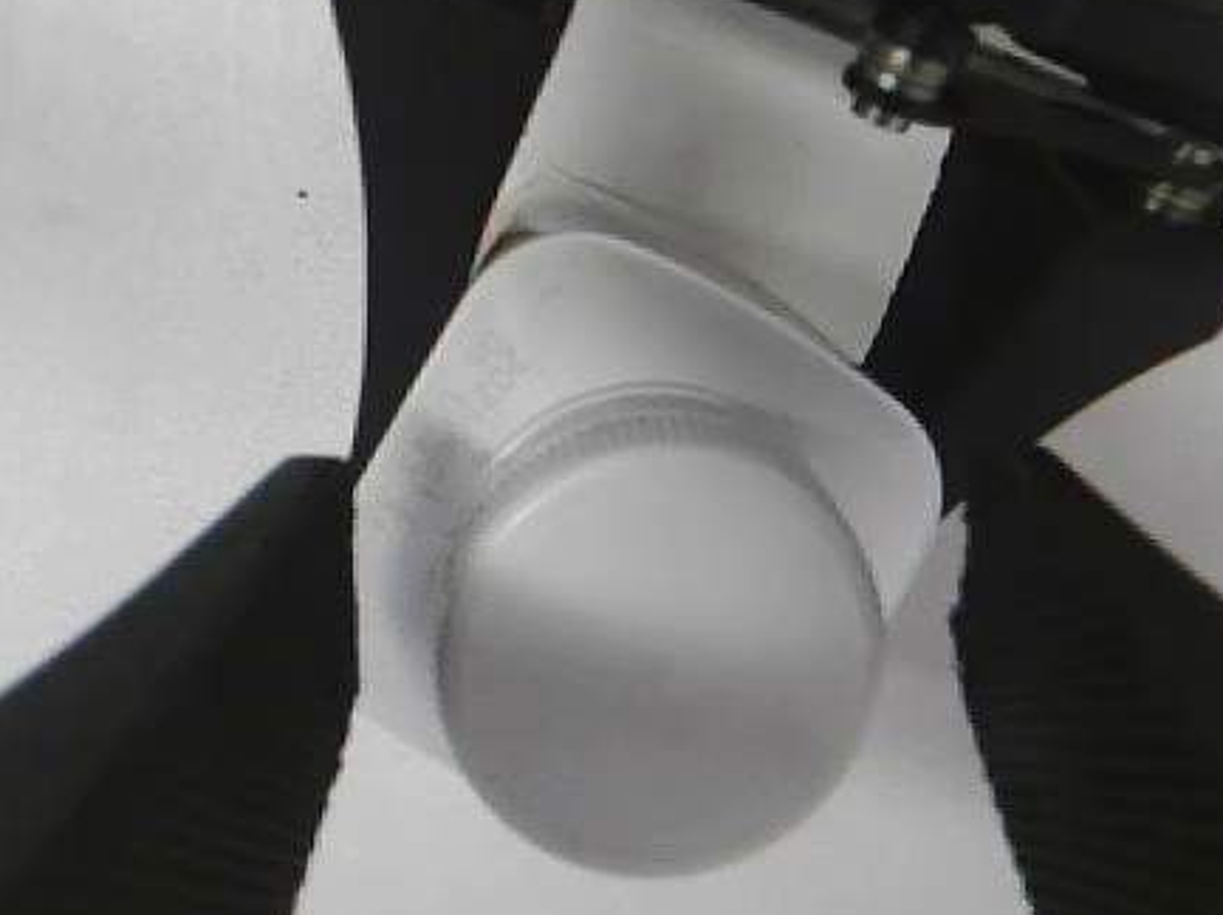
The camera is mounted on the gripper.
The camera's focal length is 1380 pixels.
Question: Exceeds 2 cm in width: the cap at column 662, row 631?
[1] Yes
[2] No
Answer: 1

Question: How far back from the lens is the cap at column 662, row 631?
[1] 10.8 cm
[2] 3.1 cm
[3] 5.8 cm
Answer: 1

